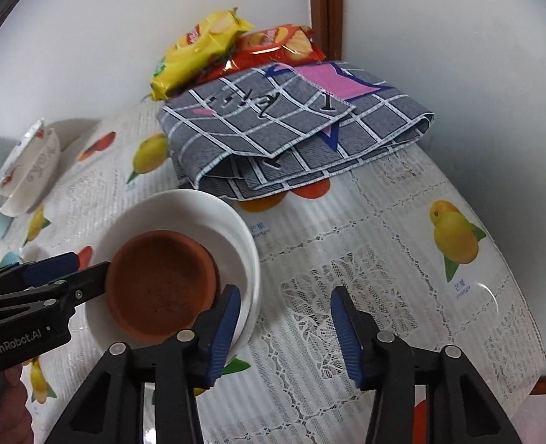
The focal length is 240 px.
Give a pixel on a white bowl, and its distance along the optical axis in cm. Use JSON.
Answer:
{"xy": [239, 234], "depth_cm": 13.0}

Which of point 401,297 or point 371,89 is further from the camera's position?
point 371,89

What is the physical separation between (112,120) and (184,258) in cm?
40.5

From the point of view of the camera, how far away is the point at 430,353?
0.062 metres

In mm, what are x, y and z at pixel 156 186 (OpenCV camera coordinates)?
(-127, -39, 232)

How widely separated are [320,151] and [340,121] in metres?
0.049

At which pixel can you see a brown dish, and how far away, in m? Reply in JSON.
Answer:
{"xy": [162, 284], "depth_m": 0.128}

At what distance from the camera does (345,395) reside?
119mm

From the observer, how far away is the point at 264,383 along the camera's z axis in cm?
13.0

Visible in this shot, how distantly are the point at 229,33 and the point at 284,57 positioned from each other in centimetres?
8.6

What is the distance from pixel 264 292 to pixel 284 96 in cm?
20.5

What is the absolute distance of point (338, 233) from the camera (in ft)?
0.587

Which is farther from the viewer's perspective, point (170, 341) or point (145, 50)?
point (145, 50)

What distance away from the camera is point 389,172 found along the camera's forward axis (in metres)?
0.204

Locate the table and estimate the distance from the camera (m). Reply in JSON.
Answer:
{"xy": [396, 277], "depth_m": 0.152}

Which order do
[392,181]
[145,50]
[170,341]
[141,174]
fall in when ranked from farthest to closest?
[145,50] > [141,174] > [392,181] > [170,341]

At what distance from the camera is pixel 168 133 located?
199 millimetres

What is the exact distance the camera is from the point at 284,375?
0.132 meters

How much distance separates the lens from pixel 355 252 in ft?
0.552

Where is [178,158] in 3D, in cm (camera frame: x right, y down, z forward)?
(-7.6, -5.1, 17.6)

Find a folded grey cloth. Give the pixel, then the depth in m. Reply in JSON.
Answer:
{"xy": [292, 138], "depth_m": 0.192}
